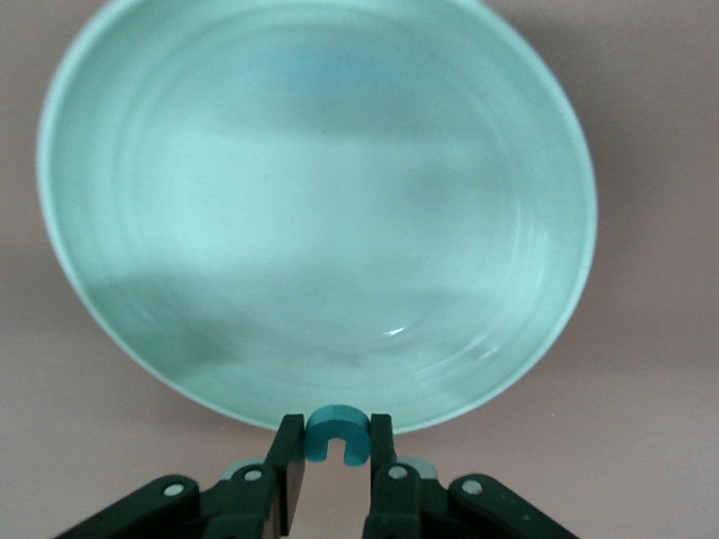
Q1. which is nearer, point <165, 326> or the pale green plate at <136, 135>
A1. The pale green plate at <136, 135>.

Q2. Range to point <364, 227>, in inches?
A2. About 7.0 in.

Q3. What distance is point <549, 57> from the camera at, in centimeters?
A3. About 14.2 cm.

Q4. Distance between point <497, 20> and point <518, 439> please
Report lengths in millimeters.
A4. About 217 mm.

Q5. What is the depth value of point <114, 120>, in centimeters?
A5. About 15.0 cm.

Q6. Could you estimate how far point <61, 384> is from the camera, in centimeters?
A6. About 24.7 cm.

